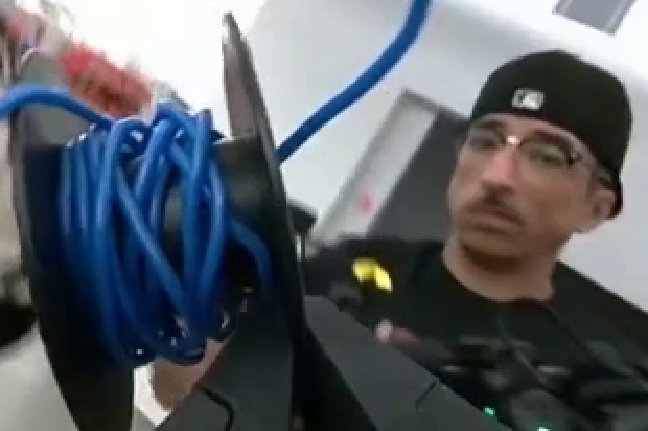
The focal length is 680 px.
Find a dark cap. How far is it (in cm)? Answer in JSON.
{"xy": [552, 88], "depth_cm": 67.2}
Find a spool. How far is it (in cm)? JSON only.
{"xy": [93, 379], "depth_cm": 11.1}
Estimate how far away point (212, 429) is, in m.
0.06
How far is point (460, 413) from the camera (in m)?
0.07
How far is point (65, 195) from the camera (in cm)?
10.8
